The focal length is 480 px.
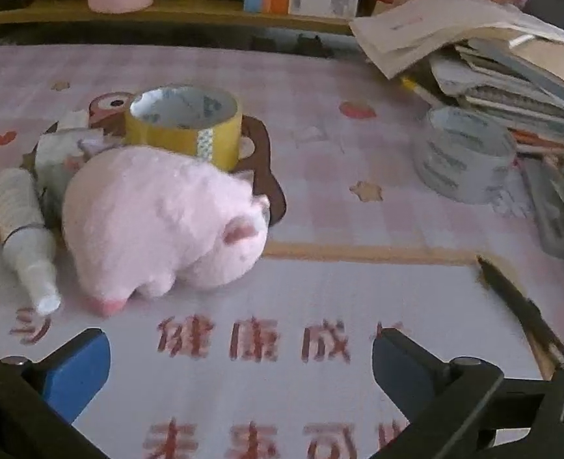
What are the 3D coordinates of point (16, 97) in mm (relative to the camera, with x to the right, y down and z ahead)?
(-271, -136, 433)

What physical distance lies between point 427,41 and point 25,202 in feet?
1.267

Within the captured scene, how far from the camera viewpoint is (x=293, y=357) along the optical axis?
24.8cm

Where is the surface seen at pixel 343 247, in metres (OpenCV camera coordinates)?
(0.040, 0.011, 0.317)

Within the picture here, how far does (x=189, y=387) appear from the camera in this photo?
226mm

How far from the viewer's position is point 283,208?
0.340 m

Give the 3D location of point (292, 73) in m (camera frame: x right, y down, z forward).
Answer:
(0.013, -0.175, 0.529)

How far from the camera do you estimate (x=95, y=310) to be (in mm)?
252

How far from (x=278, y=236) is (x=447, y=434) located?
254 millimetres

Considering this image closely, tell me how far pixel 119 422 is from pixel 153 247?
0.087 metres

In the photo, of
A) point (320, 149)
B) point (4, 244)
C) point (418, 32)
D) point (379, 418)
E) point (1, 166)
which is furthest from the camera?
point (418, 32)

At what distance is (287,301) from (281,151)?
6.32 inches

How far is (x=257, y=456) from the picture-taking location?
0.665 feet

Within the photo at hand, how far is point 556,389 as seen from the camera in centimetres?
7.5

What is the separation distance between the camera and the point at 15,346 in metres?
0.225

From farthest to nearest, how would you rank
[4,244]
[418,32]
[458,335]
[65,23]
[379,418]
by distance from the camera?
[65,23], [418,32], [458,335], [4,244], [379,418]

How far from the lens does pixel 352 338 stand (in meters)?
0.260

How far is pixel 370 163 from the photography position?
40.0 centimetres

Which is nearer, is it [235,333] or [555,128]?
[235,333]

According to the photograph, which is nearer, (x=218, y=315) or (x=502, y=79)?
(x=218, y=315)

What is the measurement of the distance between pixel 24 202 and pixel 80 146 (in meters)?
0.055

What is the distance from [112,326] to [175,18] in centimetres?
45.7

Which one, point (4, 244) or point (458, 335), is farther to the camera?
point (458, 335)
